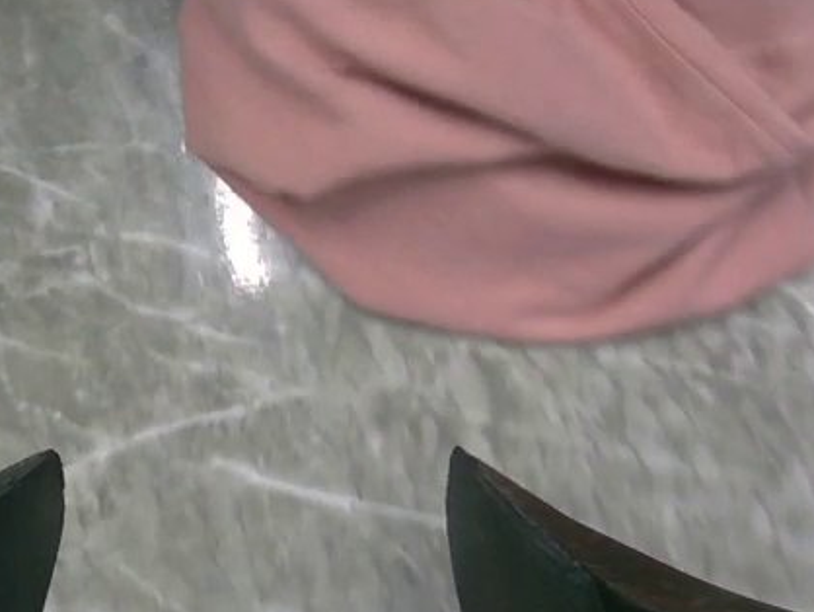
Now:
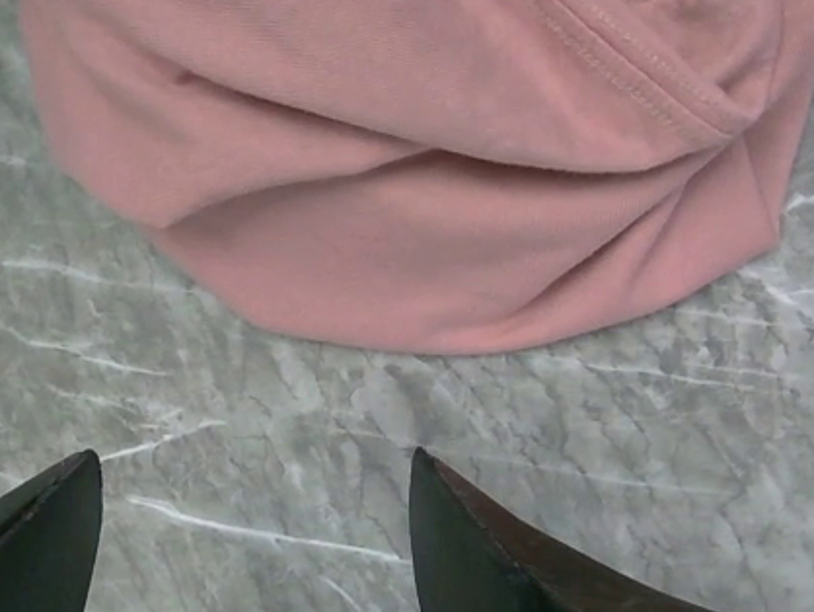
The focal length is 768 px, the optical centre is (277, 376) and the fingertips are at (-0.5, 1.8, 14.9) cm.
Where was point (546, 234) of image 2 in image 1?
[634, 233]
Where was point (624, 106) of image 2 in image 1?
[712, 128]
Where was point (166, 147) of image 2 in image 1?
[322, 127]
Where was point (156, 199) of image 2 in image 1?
[303, 172]
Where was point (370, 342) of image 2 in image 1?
[459, 325]
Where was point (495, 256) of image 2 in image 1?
[586, 251]
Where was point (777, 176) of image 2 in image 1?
out of view
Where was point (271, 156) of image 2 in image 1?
[419, 142]
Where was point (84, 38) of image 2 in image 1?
[261, 30]
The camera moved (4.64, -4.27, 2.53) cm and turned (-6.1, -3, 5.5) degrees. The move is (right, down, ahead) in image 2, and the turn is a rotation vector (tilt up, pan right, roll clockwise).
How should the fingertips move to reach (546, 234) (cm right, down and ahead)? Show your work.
Same point in image 1: (634, 233)
Lens distortion: small
With the camera's turn undone = (634, 233) rotated by (6.1, 3, -5.5) degrees = (675, 104)
Parallax in y = 104 - 234 = -130 px
Pixels from centre = 104 - 376 = -272 px
Depth = (focal length · move down - pixels from centre · move ahead) / parallax = (768 · (-4.27) - (-272) · 2.53) / (-130) = (-3279.36 - (-688.16)) / (-130) = -2591.2 / (-130) = 19.9 cm
Right of the camera = (x - centre x) · depth / focal length = (546 - 277) · 19.9 / 768 = 7.0 cm
Down from the camera = (y - centre y) · depth / focal length = (234 - 376) · 19.9 / 768 = -3.7 cm
Offset = (right, down, depth) - fingertips = (7.0, -3.7, 19.9) - (-0.5, 1.8, 14.9) = (7.5, -5.5, 5.0) cm
Between the fingers? no
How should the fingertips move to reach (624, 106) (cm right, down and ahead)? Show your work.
Same point in image 1: (712, 128)
Lens distortion: small
With the camera's turn undone = (712, 128) rotated by (6.1, 3, -5.5) degrees = (756, -22)
Parallax in x = 756 - 624 = 132 px
Pixels from centre = 756 - 277 = 479 px
Depth = (focal length · move right - pixels from centre · move ahead) / parallax = (768 · 4.64 - 479 · 2.53) / 132 = (3563.52 - 1211.87) / 132 = 2351.65 / 132 = 17.8 cm
Right of the camera = (x - centre x) · depth / focal length = (624 - 277) · 17.8 / 768 = 8.0 cm
Down from the camera = (y - centre y) · depth / focal length = (106 - 376) · 17.8 / 768 = -6.3 cm
Offset = (right, down, depth) - fingertips = (8.0, -6.3, 17.8) - (-0.5, 1.8, 14.9) = (8.5, -8.1, 2.9) cm
Between the fingers? no
